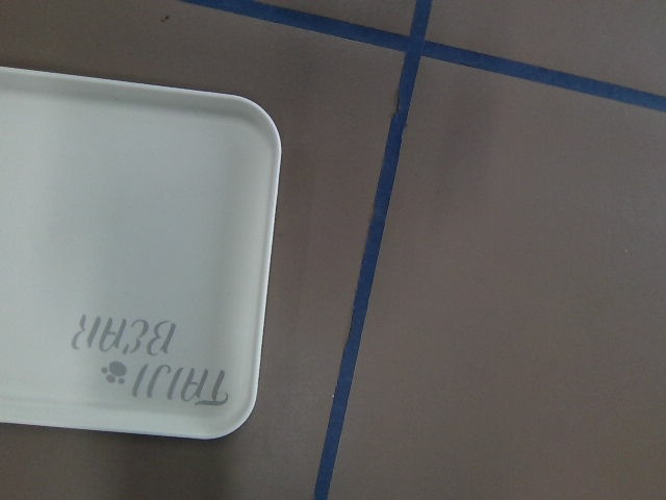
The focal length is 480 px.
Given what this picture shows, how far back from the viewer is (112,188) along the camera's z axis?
311 mm

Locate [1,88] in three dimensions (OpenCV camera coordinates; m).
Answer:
(-0.209, -0.101, 0.300)

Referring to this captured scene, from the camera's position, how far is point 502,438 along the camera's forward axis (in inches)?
13.70

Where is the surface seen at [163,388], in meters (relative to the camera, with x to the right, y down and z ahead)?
(-0.115, 0.094, 0.326)

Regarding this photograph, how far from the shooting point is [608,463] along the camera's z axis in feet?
1.17

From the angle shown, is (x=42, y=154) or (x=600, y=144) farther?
(x=600, y=144)

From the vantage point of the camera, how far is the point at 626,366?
350 millimetres

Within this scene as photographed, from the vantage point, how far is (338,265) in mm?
327

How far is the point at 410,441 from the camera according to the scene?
1.127 ft

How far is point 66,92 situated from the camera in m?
0.30

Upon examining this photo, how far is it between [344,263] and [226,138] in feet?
0.37

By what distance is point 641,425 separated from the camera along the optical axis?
1.164 ft

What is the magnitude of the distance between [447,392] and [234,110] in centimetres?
24.1

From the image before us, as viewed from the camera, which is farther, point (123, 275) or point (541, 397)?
point (541, 397)

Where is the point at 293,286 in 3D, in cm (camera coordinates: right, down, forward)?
(-2.7, 2.6, 32.7)

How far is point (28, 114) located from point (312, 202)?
188 mm

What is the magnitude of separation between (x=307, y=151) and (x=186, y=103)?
0.270ft

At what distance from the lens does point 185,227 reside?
316 mm

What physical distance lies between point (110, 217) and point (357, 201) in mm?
162

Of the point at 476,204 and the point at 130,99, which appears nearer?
the point at 130,99

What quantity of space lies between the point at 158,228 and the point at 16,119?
0.363 ft
